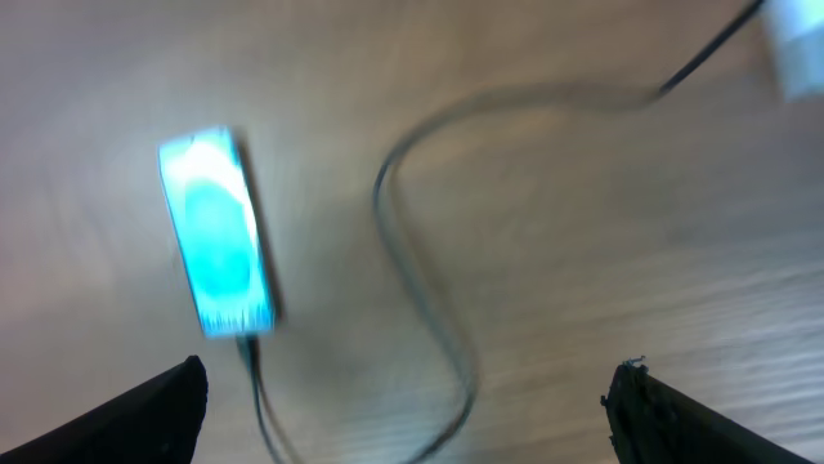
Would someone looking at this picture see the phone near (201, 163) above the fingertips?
yes
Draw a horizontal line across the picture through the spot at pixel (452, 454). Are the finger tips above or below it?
above
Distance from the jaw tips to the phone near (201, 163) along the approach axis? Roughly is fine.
~22 cm
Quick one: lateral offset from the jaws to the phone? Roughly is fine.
15 cm left
